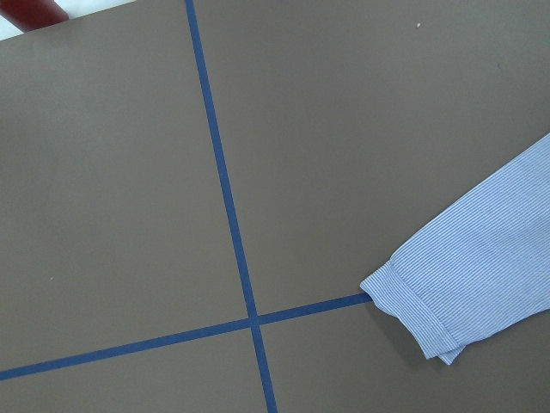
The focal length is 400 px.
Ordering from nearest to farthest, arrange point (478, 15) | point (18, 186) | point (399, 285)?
point (399, 285) < point (478, 15) < point (18, 186)

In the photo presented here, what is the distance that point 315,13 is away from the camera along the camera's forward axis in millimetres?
462

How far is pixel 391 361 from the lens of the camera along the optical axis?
412mm

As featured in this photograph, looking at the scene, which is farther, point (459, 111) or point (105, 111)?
point (105, 111)

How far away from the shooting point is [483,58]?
436 mm

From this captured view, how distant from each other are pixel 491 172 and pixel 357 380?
26.0 cm

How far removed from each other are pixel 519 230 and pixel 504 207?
0.027 m

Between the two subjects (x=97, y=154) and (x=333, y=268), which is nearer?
(x=333, y=268)

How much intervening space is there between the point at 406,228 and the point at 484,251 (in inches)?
3.19

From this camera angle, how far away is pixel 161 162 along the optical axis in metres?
0.461

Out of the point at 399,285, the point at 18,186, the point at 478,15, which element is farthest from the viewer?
the point at 18,186

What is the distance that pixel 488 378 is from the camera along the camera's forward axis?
40.1 centimetres

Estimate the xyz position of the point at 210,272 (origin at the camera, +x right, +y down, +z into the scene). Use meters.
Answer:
(-0.071, 0.070, 0.441)

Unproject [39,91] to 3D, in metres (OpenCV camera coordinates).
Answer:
(-0.287, -0.143, 0.486)

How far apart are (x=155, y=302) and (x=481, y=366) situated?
13.69 inches

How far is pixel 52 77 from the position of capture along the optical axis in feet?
1.597

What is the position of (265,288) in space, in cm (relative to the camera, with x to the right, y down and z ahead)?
(-1.1, 8.6, 43.3)

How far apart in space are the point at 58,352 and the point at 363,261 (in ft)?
1.166

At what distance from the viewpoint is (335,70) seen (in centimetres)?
45.2

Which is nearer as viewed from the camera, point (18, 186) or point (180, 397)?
point (180, 397)

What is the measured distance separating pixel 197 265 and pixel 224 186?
0.093 m

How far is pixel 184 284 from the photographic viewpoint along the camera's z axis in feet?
1.451

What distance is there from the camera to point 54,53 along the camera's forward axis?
490 mm
